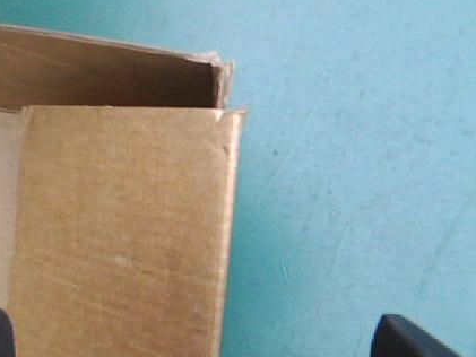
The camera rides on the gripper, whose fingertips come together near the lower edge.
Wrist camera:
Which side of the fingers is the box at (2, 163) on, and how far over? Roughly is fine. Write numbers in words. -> nine centimetres left
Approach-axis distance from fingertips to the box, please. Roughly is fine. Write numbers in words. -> sixteen centimetres
